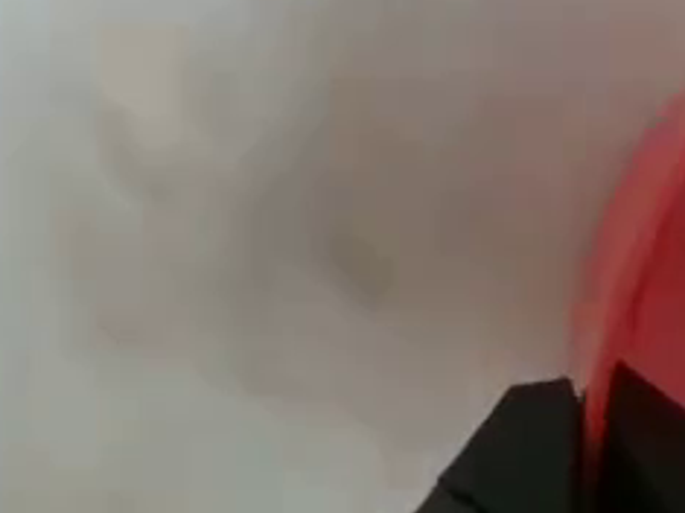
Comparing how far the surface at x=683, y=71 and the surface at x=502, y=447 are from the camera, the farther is the surface at x=683, y=71.
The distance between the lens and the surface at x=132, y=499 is 5.4 in.
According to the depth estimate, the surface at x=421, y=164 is 4.9 in from the camera.
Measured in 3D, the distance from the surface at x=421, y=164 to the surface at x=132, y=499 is 2.5 in.
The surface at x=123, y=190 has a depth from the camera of 5.0 in.
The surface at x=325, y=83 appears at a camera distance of 4.8 in.
